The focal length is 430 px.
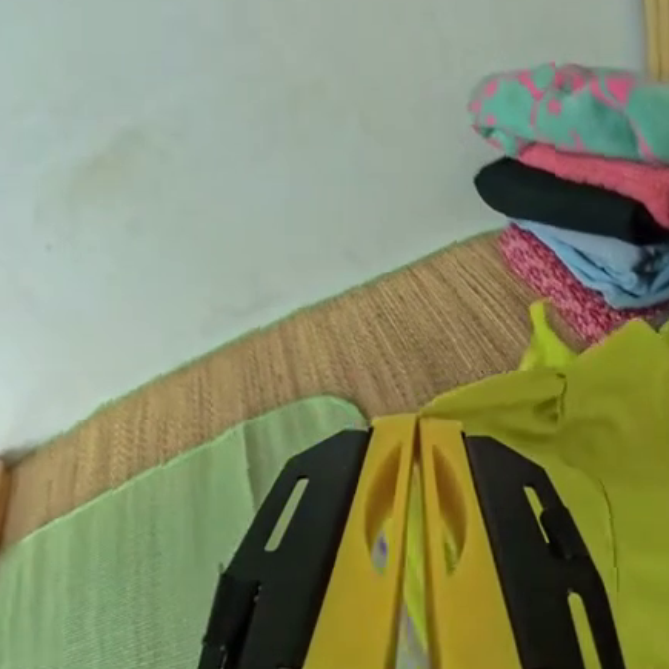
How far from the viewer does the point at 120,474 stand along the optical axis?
3.159ft

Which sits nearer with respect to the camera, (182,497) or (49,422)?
(182,497)

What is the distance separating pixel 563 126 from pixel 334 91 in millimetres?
460

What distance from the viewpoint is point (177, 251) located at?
98.8cm

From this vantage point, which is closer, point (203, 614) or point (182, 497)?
point (203, 614)

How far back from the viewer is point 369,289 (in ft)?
3.565

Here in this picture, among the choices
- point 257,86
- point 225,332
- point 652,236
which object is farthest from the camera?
point 225,332

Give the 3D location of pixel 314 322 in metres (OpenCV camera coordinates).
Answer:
(-0.049, -0.031, 1.076)

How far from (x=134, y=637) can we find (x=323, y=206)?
0.968m

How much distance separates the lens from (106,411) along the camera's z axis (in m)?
1.172

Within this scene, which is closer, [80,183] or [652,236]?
[652,236]

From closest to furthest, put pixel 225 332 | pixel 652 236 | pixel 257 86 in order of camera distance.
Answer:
pixel 652 236 < pixel 257 86 < pixel 225 332

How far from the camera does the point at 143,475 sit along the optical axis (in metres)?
0.926

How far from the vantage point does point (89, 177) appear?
0.852m

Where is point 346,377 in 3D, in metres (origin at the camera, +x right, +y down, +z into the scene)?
(0.025, 0.089, 0.901)

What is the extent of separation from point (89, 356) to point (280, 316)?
1.737 ft

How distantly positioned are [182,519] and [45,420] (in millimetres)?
703

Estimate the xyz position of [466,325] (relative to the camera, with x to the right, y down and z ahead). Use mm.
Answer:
(274, -25, 877)

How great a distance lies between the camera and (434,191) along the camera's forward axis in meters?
1.004

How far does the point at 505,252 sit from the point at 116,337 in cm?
97.0

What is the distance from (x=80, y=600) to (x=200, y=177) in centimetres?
93.1

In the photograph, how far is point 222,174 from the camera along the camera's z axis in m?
0.911

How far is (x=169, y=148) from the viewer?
2.812 ft
